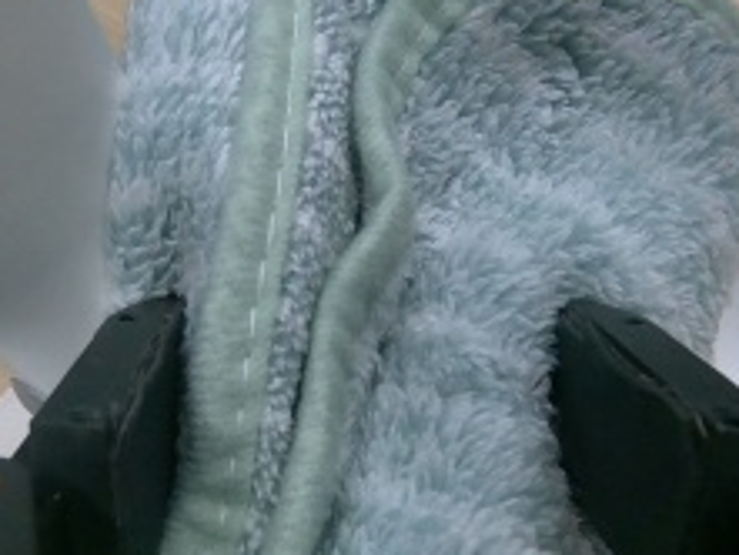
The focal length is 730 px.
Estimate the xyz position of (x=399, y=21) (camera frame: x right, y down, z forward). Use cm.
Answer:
(0.3, -3.1, 9.1)

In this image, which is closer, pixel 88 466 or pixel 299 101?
pixel 88 466

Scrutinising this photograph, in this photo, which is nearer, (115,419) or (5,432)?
(115,419)

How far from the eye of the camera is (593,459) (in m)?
0.08

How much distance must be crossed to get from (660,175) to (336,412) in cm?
5.3

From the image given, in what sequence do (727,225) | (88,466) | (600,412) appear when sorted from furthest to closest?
(727,225)
(600,412)
(88,466)

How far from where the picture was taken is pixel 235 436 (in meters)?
0.08

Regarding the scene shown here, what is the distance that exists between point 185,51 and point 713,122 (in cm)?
7.3

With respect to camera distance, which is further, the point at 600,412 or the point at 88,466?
the point at 600,412

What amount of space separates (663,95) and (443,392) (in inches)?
2.01

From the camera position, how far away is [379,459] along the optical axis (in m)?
0.09

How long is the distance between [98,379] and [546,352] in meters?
0.05

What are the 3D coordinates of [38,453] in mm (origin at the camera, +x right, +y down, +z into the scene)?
(-29, 15, 61)

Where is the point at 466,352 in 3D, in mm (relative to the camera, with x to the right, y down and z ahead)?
(11, 9, 86)

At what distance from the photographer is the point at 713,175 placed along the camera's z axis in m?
0.10

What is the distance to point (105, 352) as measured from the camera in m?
0.07

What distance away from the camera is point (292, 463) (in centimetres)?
7.8

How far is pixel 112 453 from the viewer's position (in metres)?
0.06

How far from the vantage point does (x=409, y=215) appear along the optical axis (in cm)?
9.2

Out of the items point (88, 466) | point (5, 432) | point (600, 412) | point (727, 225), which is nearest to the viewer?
point (88, 466)

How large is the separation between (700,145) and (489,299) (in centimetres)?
3.7

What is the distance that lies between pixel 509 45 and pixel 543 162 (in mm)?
16

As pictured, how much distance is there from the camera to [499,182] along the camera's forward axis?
0.318 feet
